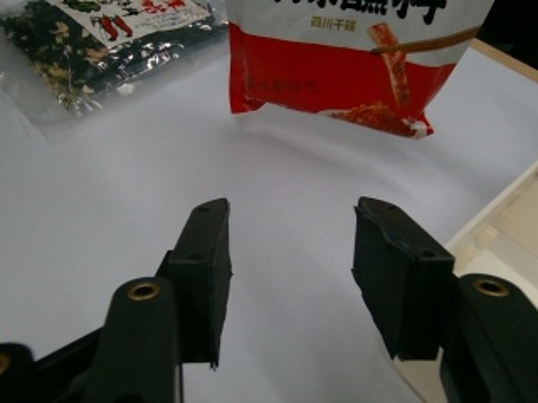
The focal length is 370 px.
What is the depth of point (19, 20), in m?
0.321
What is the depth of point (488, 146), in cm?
30.6
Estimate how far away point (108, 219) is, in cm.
22.9
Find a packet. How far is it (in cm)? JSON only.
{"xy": [352, 57], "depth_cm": 22.3}
